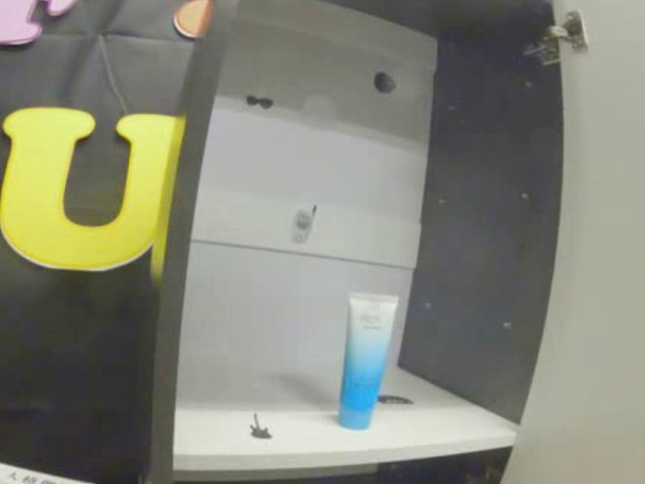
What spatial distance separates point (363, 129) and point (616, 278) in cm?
47.6

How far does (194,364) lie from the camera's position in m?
0.573

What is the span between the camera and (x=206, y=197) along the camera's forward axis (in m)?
0.624

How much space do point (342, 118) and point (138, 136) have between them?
1.287 ft

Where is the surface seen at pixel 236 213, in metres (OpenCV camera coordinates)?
(-0.119, -0.047, 0.641)

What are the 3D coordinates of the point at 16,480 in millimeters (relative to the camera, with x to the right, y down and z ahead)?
(-470, 393, 503)

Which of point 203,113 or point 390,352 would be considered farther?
point 390,352

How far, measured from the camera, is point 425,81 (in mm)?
790

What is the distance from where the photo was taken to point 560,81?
48.9 cm

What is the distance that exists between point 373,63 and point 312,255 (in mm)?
397

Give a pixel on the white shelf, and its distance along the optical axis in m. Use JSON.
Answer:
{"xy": [312, 444], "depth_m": 0.373}

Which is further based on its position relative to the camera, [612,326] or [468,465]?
[468,465]

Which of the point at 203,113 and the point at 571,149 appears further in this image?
the point at 571,149

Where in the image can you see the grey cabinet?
(197,264)

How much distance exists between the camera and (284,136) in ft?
2.220

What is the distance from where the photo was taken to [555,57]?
0.493m

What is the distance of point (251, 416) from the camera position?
416 mm

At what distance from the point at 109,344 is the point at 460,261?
2.095 ft

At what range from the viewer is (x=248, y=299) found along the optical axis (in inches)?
25.35
